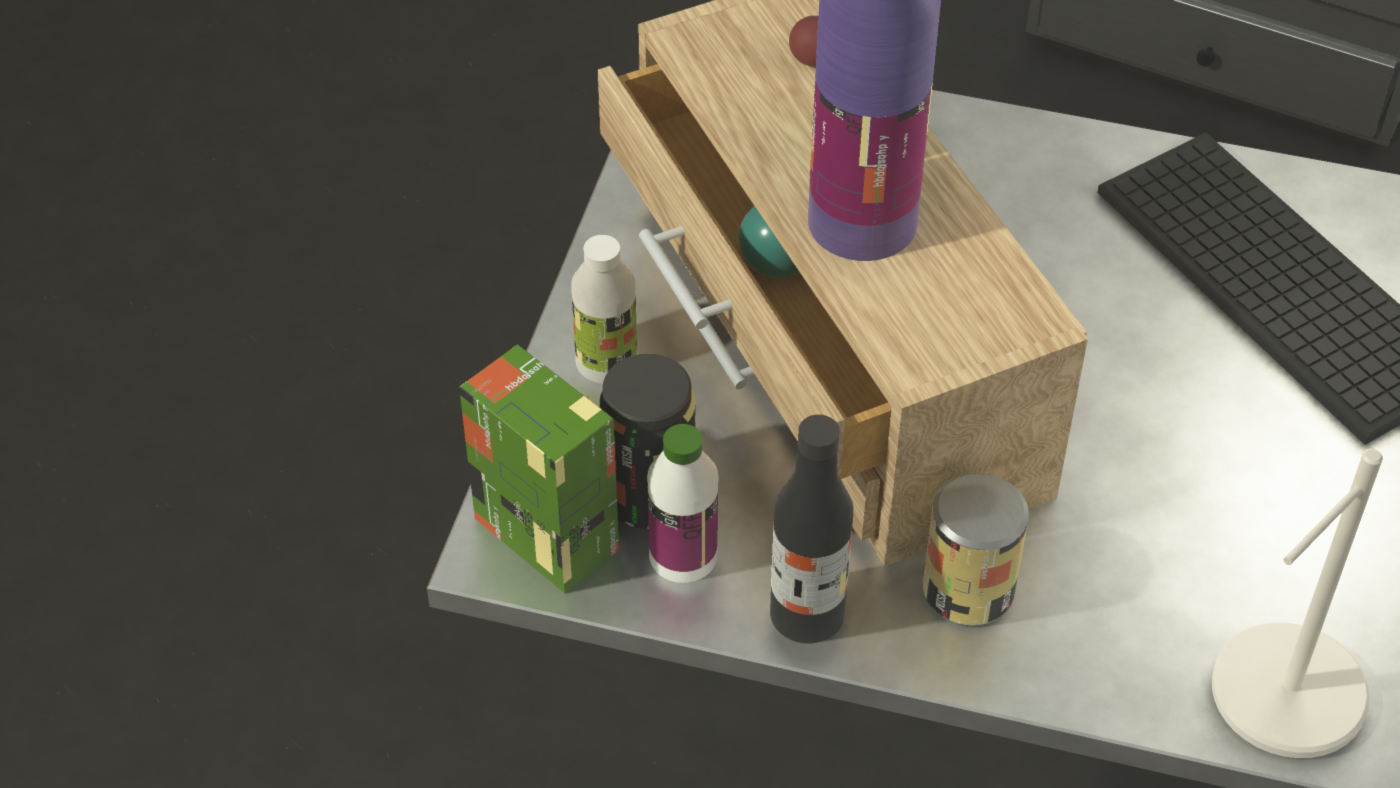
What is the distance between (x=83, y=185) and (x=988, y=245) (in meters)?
2.02

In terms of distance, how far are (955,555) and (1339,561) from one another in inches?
11.38

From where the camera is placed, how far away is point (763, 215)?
190.7cm

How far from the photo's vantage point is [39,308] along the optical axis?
3365 mm

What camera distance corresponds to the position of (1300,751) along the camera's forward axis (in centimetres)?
179.2

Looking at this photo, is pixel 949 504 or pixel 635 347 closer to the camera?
pixel 949 504

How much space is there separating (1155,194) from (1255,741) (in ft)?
1.90

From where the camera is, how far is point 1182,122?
11.865ft

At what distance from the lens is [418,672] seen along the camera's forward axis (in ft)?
9.74

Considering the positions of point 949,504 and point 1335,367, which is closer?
point 949,504

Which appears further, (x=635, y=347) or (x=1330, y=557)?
(x=635, y=347)

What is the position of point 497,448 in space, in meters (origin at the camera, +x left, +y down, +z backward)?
(0.157, 0.042, -1.830)

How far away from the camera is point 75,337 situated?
332.9 centimetres

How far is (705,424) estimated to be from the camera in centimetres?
201.2

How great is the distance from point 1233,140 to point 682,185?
186.3 centimetres

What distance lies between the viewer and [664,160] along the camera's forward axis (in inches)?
76.97

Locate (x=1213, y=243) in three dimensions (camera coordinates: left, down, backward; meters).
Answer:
(-0.464, -0.136, -2.127)
